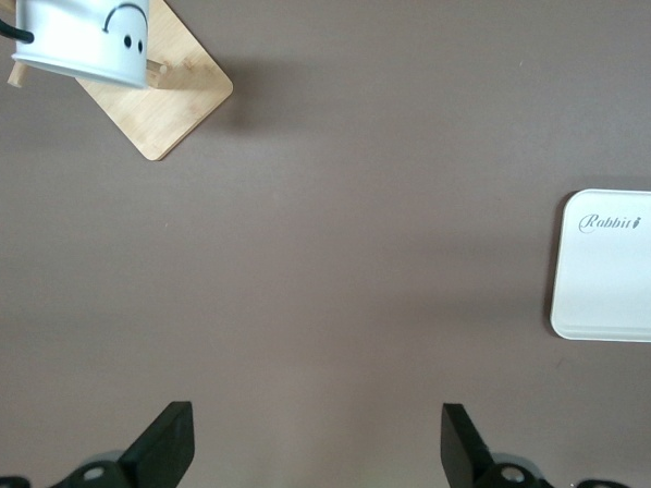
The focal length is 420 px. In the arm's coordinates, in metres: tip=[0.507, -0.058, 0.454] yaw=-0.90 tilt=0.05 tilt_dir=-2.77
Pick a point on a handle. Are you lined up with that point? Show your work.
Handle: pixel (20, 35)
Spot straight below the gripper: (342, 264)
Gap right in the image ~ -0.209 m
Gap up in the image ~ 0.204 m
Image right, in the arm's axes = (cos(yaw), sin(yaw)) = (cos(-0.90), sin(-0.90)) = (0.622, -0.783)
Image up, in the arm's axes = (-sin(yaw), cos(yaw)) = (0.783, 0.622)
Move = gap right * image right + gap up * image up = -0.209 * (0.622, -0.783) + 0.204 * (0.783, 0.622) = (0.030, 0.291) m
Goal = tip + move = (0.507, -0.058) + (0.030, 0.291) = (0.537, 0.233) m
Distance to move = sqrt(0.030**2 + 0.291**2) = 0.293 m
Lined up (within 0.02 m)? 0.293 >= 0.02, so no
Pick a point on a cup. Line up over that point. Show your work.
Cup: pixel (81, 38)
Spot straight below the gripper: (342, 264)
Gap right in the image ~ -0.177 m
Gap up in the image ~ 0.208 m
Image right, in the arm's axes = (cos(yaw), sin(yaw)) = (cos(-0.90), sin(-0.90)) = (0.622, -0.783)
Image up, in the arm's axes = (-sin(yaw), cos(yaw)) = (0.783, 0.622)
Move = gap right * image right + gap up * image up = -0.177 * (0.622, -0.783) + 0.208 * (0.783, 0.622) = (0.053, 0.268) m
Goal = tip + move = (0.507, -0.058) + (0.053, 0.268) = (0.560, 0.210) m
Distance to move = sqrt(0.053**2 + 0.268**2) = 0.273 m
Lined up already (within 0.02 m)? 0.273 >= 0.02, so no
